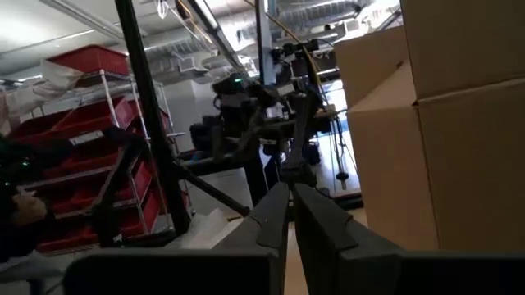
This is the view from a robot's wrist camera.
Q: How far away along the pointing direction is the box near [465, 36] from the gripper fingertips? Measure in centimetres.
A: 12 cm.
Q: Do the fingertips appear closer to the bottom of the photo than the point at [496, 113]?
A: Yes.
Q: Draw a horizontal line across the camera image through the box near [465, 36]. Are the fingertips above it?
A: No.
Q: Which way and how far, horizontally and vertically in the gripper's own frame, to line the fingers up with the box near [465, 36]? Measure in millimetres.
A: Right by 143 mm; up by 65 mm.
